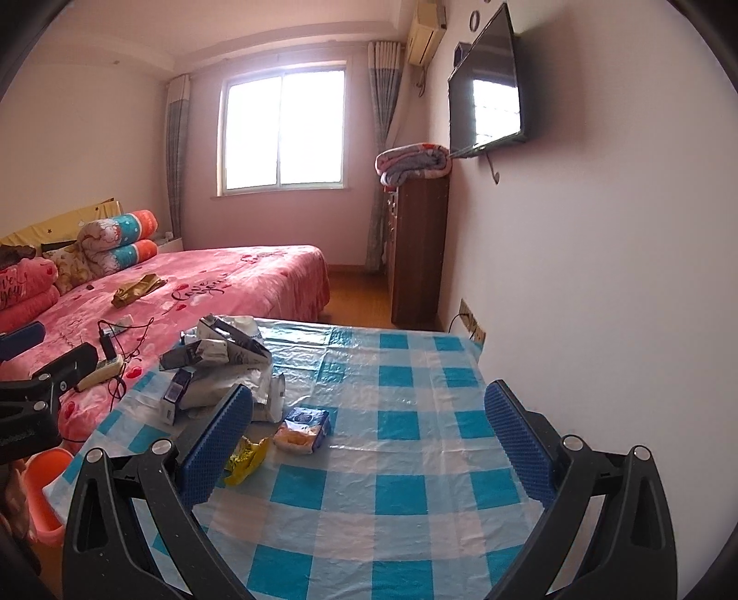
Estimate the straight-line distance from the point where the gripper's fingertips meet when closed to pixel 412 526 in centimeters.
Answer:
21.8

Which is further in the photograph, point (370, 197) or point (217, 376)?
point (370, 197)

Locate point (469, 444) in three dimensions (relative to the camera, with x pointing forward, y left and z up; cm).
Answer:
(33.1, -13.0, -18.5)

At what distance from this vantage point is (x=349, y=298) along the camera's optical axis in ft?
7.49

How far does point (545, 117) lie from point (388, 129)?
2.14m

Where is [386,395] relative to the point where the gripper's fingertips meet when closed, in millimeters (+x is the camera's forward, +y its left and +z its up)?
(294, -21, -101)

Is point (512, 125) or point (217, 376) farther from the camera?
point (512, 125)

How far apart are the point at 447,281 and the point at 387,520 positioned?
4.997ft

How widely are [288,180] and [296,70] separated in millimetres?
1279

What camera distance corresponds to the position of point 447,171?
1496mm

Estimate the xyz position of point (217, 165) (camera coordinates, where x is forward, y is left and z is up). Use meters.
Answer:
(2.485, 1.680, 1.518)

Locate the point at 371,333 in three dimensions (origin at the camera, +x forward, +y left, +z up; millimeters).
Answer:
(593, 0, -59)

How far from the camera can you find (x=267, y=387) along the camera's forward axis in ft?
1.18

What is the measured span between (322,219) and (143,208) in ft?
6.75

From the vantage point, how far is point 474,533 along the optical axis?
211 millimetres

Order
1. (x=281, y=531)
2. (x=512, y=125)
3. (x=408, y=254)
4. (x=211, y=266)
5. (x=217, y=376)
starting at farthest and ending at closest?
(x=408, y=254)
(x=211, y=266)
(x=512, y=125)
(x=217, y=376)
(x=281, y=531)

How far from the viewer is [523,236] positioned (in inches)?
29.01

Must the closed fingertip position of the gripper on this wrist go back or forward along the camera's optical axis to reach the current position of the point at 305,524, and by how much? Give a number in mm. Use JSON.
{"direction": "forward", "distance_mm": 92}

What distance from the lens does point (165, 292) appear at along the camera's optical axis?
1.05 meters

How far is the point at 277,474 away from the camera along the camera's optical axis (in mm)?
276

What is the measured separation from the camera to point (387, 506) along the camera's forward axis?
250mm

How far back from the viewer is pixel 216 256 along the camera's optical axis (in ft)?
5.55

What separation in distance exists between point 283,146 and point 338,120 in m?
0.63

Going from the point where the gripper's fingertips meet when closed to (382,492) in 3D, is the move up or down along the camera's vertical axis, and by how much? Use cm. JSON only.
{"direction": "down", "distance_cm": 17.1}

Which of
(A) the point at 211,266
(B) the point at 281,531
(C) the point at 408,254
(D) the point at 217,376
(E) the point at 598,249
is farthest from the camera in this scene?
(C) the point at 408,254

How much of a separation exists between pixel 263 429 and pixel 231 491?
0.348ft
